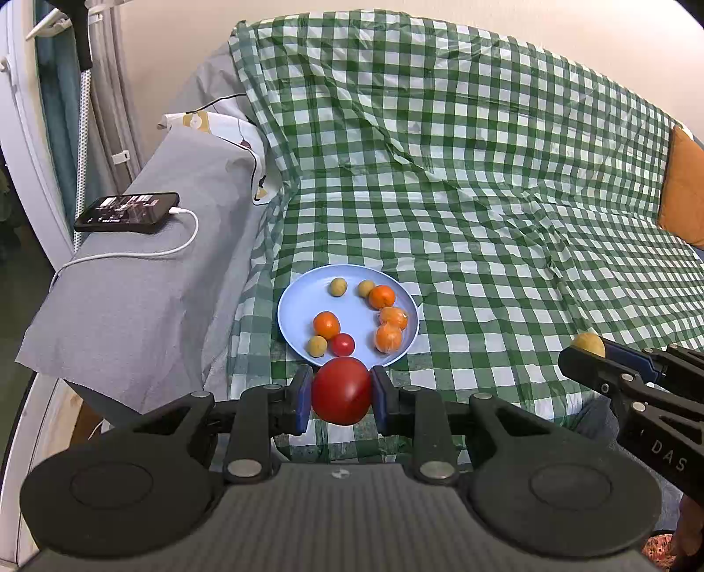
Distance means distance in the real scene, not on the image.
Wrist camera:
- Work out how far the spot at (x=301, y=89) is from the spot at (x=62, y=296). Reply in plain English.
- The segment joining the spot at (x=301, y=89) and the spot at (x=62, y=296) has a length of 0.633 m.
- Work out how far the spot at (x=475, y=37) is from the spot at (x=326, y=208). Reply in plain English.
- The segment joining the spot at (x=475, y=37) and the spot at (x=326, y=208) has a length of 0.580 m.
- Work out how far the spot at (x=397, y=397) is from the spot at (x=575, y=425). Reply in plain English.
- The segment joining the spot at (x=397, y=397) and the spot at (x=575, y=425) has a length of 0.438 m.
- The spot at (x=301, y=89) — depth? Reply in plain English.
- Looking through the camera, the spot at (x=301, y=89) is about 0.633 m away.
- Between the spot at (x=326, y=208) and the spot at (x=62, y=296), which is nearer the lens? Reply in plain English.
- From the camera's viewpoint, the closer of the spot at (x=62, y=296) and the spot at (x=326, y=208) is the spot at (x=62, y=296).
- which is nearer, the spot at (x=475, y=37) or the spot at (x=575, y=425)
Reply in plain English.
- The spot at (x=475, y=37) and the spot at (x=575, y=425) differ in depth, and the closer of them is the spot at (x=575, y=425).
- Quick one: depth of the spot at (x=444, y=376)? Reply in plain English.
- The spot at (x=444, y=376) has a depth from the camera of 0.410 m.
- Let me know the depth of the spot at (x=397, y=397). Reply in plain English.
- The spot at (x=397, y=397) sits 0.106 m from the camera.
